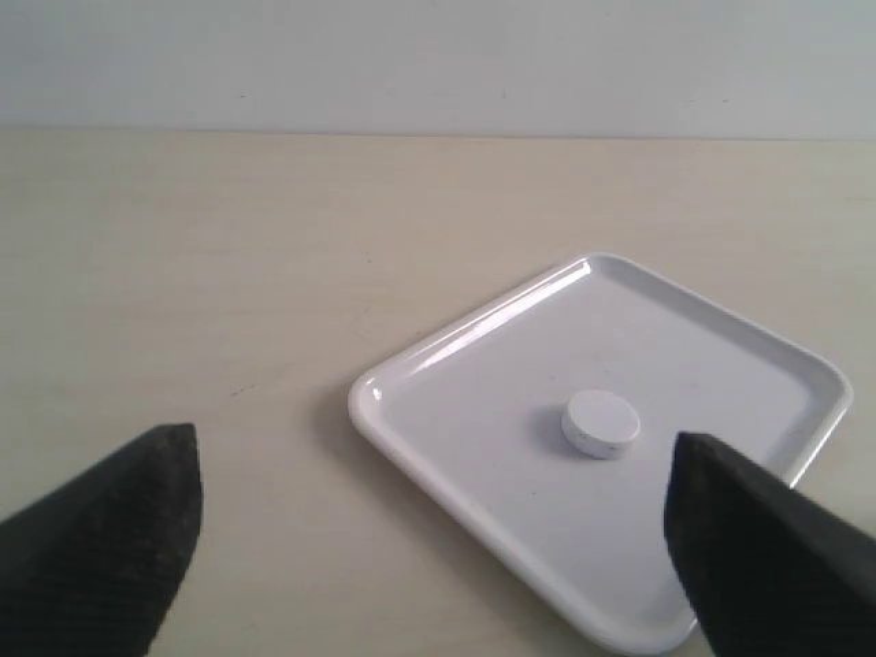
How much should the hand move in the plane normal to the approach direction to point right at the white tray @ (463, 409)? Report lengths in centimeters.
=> 1.4 centimeters to the right, 11.8 centimeters down
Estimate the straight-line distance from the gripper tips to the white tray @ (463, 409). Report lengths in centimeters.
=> 25.8 centimeters
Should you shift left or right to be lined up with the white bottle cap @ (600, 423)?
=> right
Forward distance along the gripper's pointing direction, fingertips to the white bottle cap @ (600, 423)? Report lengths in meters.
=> 0.210 meters
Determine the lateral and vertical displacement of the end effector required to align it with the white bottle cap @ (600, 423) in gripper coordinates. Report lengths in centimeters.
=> 8.6 centimeters to the right, 11.6 centimeters down
